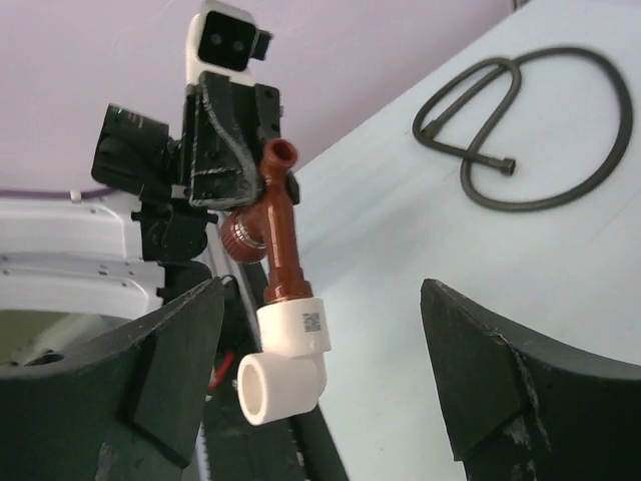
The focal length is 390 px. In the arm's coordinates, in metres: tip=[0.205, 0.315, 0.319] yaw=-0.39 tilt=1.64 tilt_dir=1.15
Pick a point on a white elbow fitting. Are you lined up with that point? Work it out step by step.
White elbow fitting: pixel (283, 378)
Going straight down, the gripper lands at: (481, 469)
Offset right in the image ≈ -0.045 m
Offset up in the image ≈ -0.008 m (as if seen from straight overhead; perspective puts the point's pixel above the landing spot)
Image right, in the arm's axes = (cos(yaw), sin(yaw)) = (cos(-0.39), sin(-0.39)) = (0.925, -0.380)
Image up, in the arm's axes = (-sin(yaw), cos(yaw)) = (0.380, 0.925)
Move = offset right * image right + offset up * image up = -0.045 * (0.925, -0.380) + (-0.008) * (0.380, 0.925) = (-0.045, 0.010) m
New position = tip + move = (0.205, 0.315) + (-0.045, 0.010) = (0.160, 0.325) m
Distance to move = sqrt((-0.045)^2 + 0.010^2) = 0.046 m
Lined up (within 0.02 m)? 0.046 >= 0.02, so no
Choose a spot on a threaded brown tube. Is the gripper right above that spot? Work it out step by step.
Threaded brown tube: pixel (261, 229)
Going straight down, the gripper lands at: (481, 469)
Offset right in the image ≈ -0.056 m
Offset up in the image ≈ 0.080 m
Image right, in the arm's axes = (cos(yaw), sin(yaw)) = (cos(-0.39), sin(-0.39)) = (0.925, -0.380)
Image up, in the arm's axes = (-sin(yaw), cos(yaw)) = (0.380, 0.925)
Move = offset right * image right + offset up * image up = -0.056 * (0.925, -0.380) + 0.080 * (0.380, 0.925) = (-0.021, 0.095) m
New position = tip + move = (0.205, 0.315) + (-0.021, 0.095) = (0.184, 0.410) m
Distance to move = sqrt((-0.021)^2 + 0.095^2) = 0.097 m
Lined up (within 0.02 m)? 0.097 >= 0.02, so no
